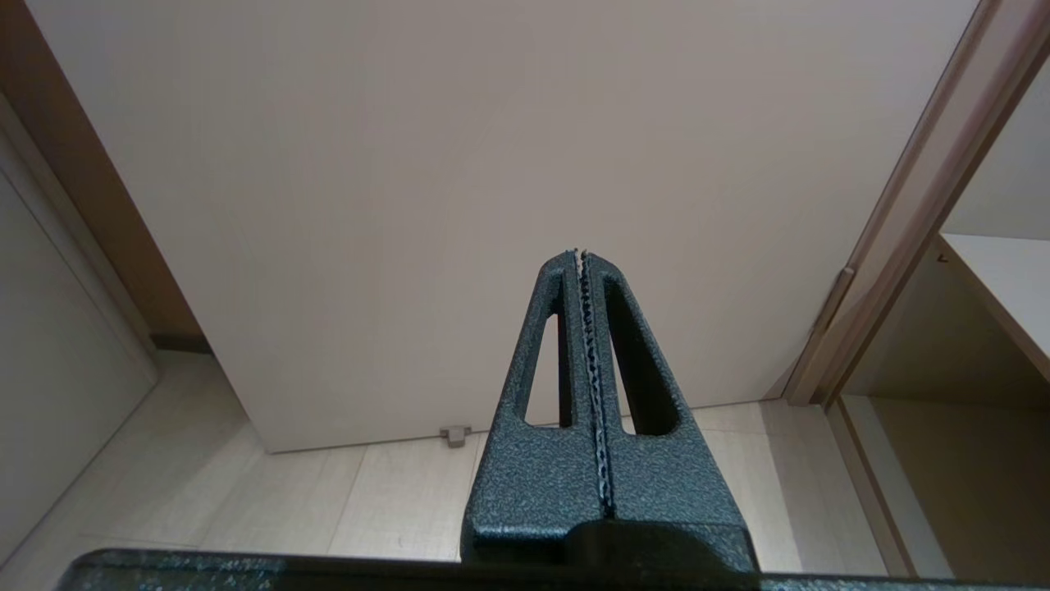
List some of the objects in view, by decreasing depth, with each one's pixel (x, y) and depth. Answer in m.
white door: [68, 382]; 0.786 m
white door: [358, 206]; 0.575 m

